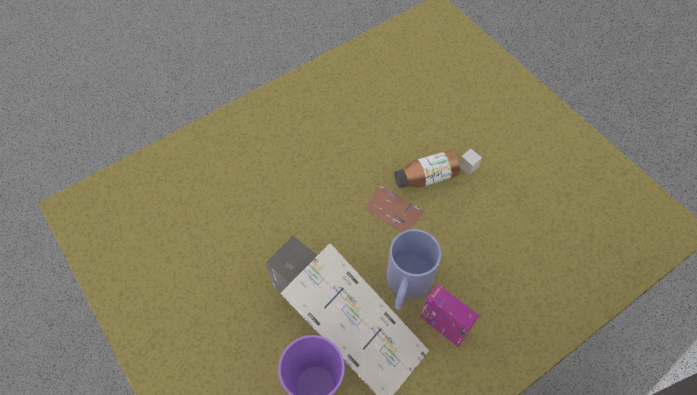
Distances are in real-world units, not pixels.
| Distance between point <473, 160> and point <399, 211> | 15 cm |
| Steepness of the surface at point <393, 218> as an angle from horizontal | 0° |
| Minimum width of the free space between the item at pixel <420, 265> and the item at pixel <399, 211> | 3 cm |
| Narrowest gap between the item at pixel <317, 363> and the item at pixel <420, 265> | 12 cm |
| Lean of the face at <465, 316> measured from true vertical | 90° |
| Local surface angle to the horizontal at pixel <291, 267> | 0° |
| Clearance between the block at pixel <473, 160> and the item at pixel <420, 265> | 18 cm |
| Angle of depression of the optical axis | 60° |
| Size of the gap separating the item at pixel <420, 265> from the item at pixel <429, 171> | 11 cm |
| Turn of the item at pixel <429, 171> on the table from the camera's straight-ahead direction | 72° |
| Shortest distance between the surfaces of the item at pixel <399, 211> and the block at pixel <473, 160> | 11 cm |
